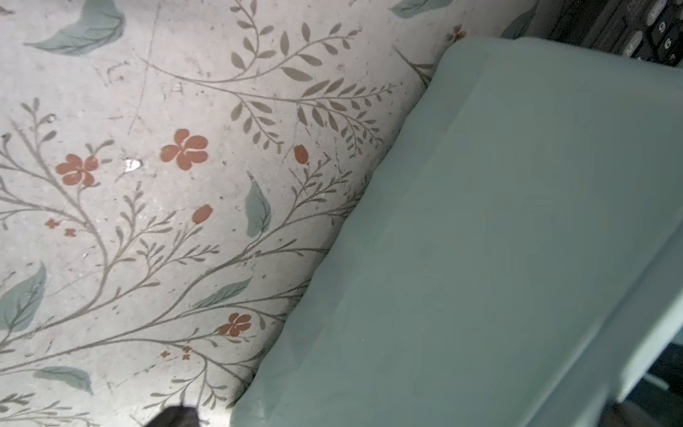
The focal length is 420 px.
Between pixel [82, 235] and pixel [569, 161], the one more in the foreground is pixel [569, 161].
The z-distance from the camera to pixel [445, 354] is 13.2 cm.
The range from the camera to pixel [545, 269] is 11.1 cm.
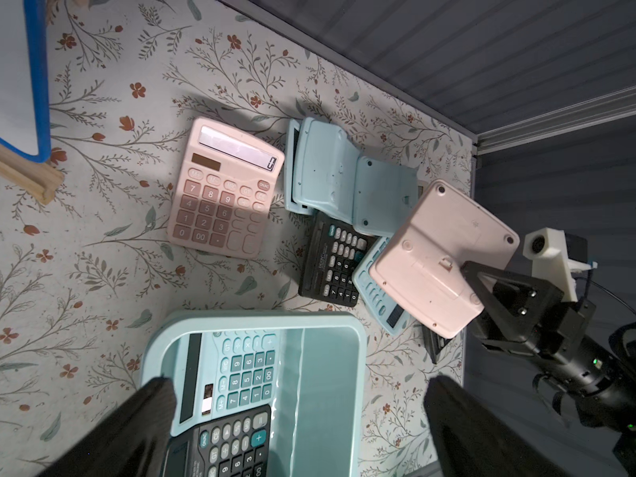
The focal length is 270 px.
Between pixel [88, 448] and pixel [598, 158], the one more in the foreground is pixel [88, 448].
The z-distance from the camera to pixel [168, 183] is 31.2 cm.
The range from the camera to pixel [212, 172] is 31.7 cm.
